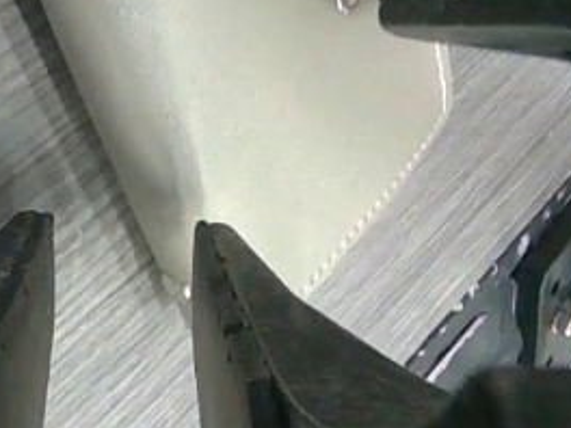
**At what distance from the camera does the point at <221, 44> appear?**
14.0 centimetres

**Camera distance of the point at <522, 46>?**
14.6 centimetres

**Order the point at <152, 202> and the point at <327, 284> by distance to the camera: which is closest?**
the point at <152, 202>

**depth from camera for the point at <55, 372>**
17.1 centimetres

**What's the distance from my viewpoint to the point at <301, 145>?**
16.7 centimetres

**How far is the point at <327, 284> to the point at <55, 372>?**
8.8 centimetres

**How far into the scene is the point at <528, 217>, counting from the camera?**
33.3 centimetres

